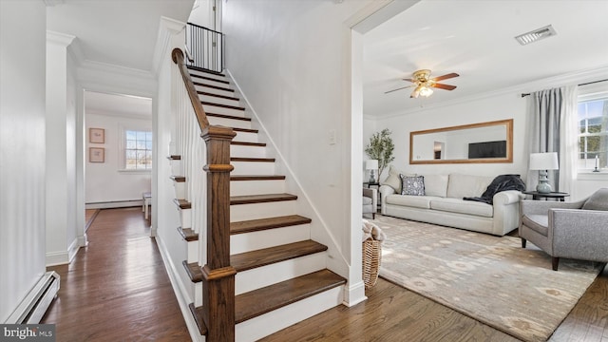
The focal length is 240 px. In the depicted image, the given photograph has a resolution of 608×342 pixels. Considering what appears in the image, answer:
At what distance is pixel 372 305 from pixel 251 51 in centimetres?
340

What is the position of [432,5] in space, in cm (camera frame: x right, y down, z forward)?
(119, -153, 225)

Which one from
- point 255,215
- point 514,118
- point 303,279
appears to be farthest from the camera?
point 514,118

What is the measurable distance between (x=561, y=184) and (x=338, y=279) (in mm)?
4443

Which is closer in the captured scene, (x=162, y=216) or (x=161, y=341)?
(x=161, y=341)

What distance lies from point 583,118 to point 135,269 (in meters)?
6.50

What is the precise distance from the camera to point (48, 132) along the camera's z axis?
256cm

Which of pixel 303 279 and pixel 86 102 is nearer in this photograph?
pixel 303 279

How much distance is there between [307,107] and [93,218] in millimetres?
5184

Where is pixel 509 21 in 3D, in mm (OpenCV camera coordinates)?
(2106, -1532, 2492)

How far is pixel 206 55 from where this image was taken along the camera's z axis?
16.6 ft

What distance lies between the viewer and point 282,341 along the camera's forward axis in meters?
1.41

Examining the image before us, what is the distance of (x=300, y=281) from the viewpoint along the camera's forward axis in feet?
5.75

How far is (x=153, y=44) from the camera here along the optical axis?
110 inches

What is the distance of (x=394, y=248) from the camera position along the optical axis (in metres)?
3.03

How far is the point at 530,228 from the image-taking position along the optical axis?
287 centimetres

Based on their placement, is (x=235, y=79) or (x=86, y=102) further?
(x=86, y=102)

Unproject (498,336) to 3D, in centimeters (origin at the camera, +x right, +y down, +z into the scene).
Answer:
(116, 99, 146)

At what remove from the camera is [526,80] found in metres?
4.09

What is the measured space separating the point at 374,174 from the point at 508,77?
3.38 metres

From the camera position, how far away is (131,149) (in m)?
6.45

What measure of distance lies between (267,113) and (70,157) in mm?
2318

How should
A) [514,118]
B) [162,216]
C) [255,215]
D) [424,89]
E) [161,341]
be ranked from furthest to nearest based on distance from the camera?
[514,118], [424,89], [162,216], [255,215], [161,341]
